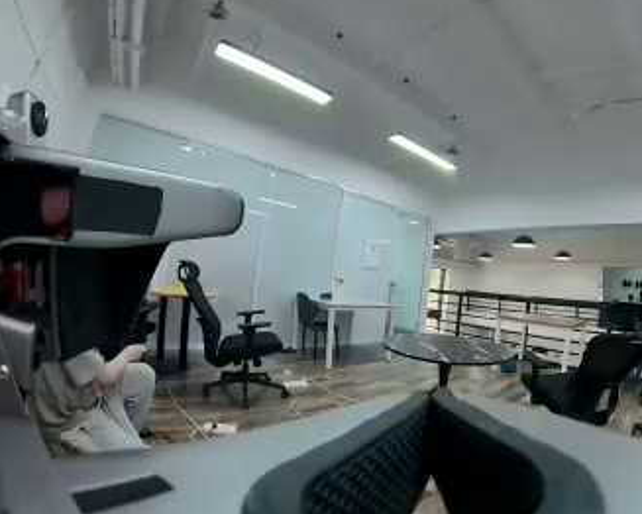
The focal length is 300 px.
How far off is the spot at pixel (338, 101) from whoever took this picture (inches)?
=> 153.1 in, roughly.
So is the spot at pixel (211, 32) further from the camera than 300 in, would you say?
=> no
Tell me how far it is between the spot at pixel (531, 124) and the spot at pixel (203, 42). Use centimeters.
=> It comes to 441.9 cm.
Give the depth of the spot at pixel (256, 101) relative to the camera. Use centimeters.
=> It's roughly 367.9 cm from the lens.
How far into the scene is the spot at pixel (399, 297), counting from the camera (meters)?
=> The depth is 4.973 m.
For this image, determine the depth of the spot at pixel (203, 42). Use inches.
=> The depth is 122.4 in.
